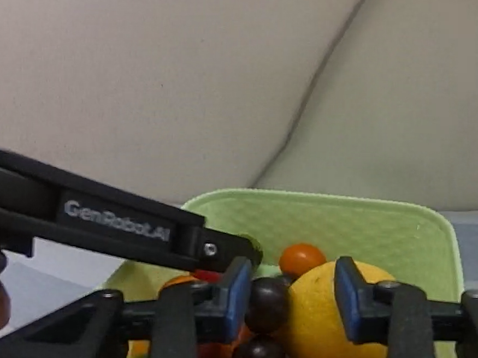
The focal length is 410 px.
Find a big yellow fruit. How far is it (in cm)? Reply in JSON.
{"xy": [314, 338], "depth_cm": 16.4}
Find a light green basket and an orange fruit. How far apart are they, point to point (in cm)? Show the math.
Light green basket: pixel (408, 239), depth ≈ 24.7 cm
Orange fruit: pixel (299, 259), depth ≈ 25.0 cm
Offset across the image ≈ 7.0 cm
Depth offset = 25.0 - 24.7 = 0.3 cm
Distance = √(offset across the image² + depth offset²) = √(7.0² + 0.3²) = 7.0 cm
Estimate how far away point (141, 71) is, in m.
0.326
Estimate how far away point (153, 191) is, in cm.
38.5
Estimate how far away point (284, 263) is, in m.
0.254
